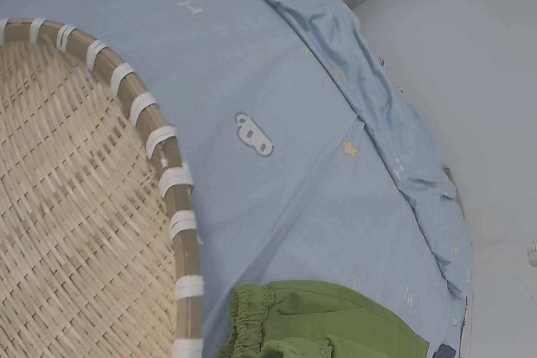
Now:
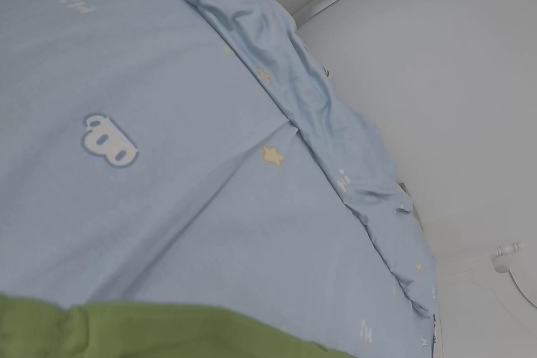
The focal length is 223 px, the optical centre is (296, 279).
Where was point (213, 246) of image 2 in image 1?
[320, 216]
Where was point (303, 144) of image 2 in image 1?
[368, 137]
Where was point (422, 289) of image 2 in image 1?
[457, 271]
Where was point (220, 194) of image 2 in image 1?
[322, 179]
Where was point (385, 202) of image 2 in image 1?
[432, 189]
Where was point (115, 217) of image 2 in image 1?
[267, 191]
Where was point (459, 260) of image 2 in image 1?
[496, 250]
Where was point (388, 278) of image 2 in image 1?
[429, 257]
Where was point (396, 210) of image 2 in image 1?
[440, 196]
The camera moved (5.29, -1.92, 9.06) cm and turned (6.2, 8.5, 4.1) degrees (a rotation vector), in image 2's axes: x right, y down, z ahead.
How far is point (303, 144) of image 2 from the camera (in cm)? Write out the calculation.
Match in image 1: (368, 137)
Lens distortion: too large to triangulate
Depth ≈ 34.5 cm
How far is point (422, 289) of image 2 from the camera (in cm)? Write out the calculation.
Match in image 1: (457, 271)
Lens distortion: too large to triangulate
Depth ≈ 65.3 cm
